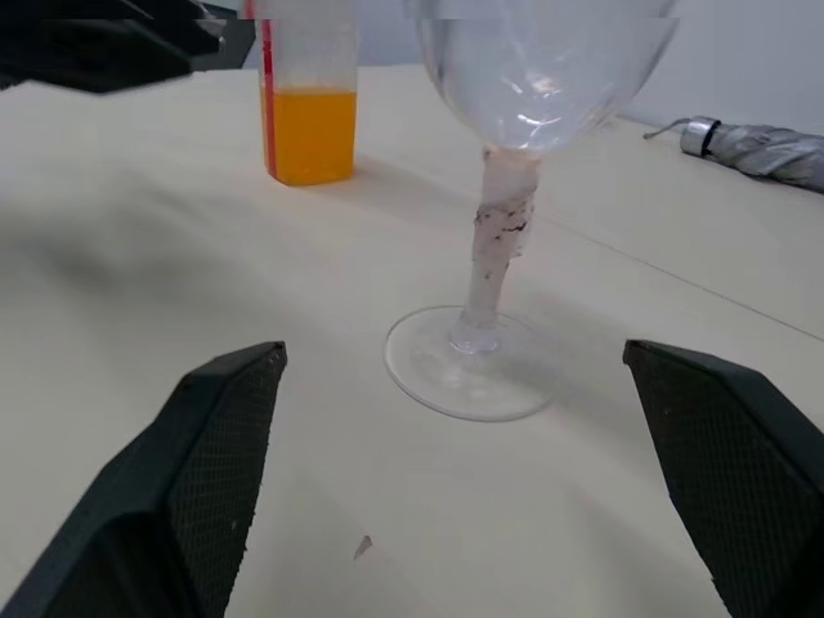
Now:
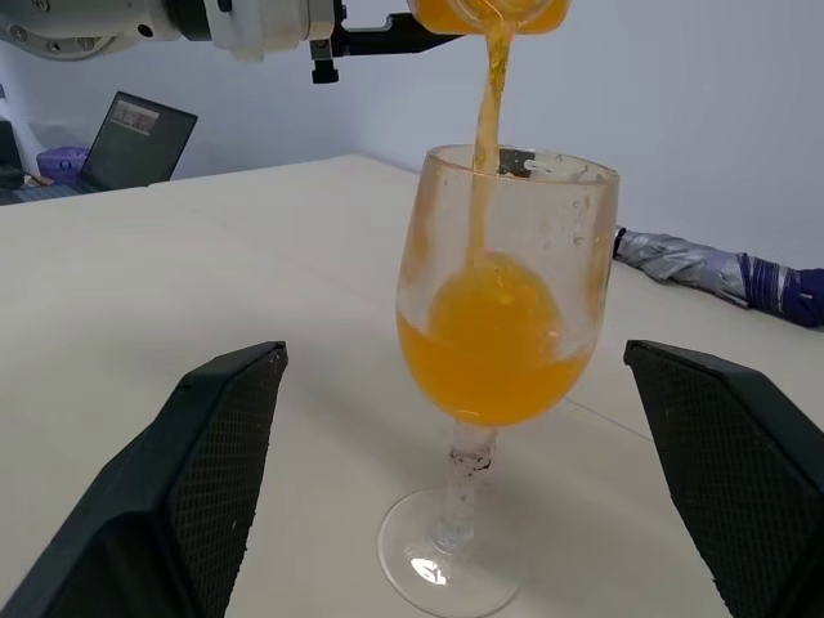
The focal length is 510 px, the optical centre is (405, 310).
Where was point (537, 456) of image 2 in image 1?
[588, 295]
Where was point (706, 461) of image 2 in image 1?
on the gripper
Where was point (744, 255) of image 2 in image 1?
out of view
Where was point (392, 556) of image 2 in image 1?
[401, 354]
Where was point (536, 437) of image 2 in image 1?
[589, 279]
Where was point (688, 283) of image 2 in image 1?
[794, 182]
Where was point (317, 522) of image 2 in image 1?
[322, 316]
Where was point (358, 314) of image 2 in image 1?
[403, 171]
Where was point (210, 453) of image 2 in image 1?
on the gripper
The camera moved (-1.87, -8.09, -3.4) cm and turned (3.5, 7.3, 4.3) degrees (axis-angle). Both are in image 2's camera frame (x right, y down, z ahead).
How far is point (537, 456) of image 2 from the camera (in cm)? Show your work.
Match in image 1: (588, 295)
Lens distortion: small
Corrected for the turn = (588, 295) rotated by (-3.5, -7.3, -4.3) degrees = (517, 315)
Disparity in y = 315 - 456 = -141 px
Pixels from centre = 315 - 310 = 5 px
Depth = (focal length · move down - pixels from centre · move ahead) / disparity = (510 · (-8.09) - 5 · (-3.4)) / (-141) = (-4125.9 - (-17)) / (-141) = -4108.9 / (-141) = 29.1 cm
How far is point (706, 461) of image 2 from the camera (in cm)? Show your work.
Match in image 1: it moves with the camera, so can't triangulate
Depth ≈ 7.7 cm
